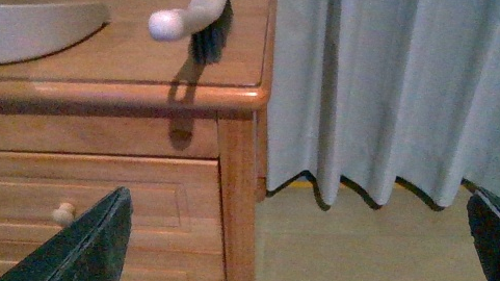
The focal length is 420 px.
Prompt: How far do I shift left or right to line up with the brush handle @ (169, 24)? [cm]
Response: The sideways correction needed to align the end effector with the brush handle @ (169, 24) is 7.9 centimetres to the left.

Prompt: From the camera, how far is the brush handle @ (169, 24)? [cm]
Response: Looking through the camera, the brush handle @ (169, 24) is about 31.5 centimetres away.

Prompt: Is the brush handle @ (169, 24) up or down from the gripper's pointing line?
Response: To aim directly at the brush handle @ (169, 24), the end effector must shift, in its own frame, down.

